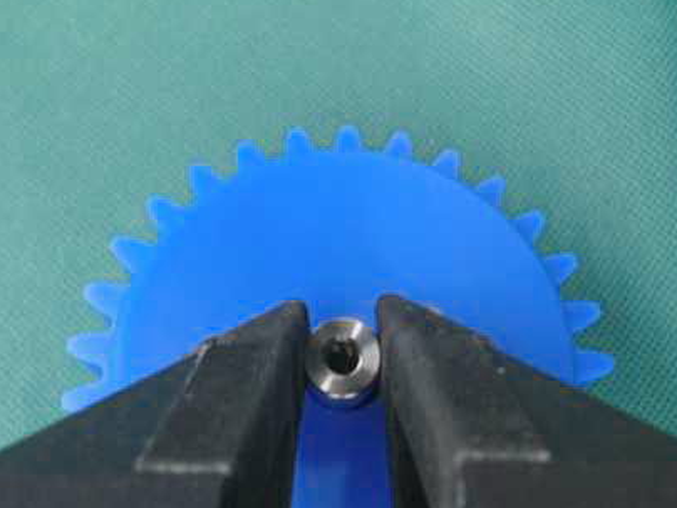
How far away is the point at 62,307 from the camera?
0.188 metres

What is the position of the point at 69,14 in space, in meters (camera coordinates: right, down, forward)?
(-0.050, -0.045, 0.205)

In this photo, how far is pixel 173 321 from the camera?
0.172 metres

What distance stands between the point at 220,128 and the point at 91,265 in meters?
0.034

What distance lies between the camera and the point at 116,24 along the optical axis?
205 millimetres

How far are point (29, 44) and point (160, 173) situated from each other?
0.119 ft

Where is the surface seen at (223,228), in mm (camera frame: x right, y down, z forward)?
(-18, -4, 167)

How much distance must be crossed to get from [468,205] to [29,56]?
0.089m

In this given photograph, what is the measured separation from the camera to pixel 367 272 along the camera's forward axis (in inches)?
6.47

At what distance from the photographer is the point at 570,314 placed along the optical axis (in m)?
0.176

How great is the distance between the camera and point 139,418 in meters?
0.103

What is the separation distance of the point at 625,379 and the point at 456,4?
2.99 inches

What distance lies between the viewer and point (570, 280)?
18.8cm

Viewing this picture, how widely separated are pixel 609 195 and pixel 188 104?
0.254 feet

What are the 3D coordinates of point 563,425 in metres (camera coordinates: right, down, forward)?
(0.021, 0.016, 0.100)

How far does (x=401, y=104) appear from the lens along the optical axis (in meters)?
0.199

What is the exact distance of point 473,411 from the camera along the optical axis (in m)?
0.103
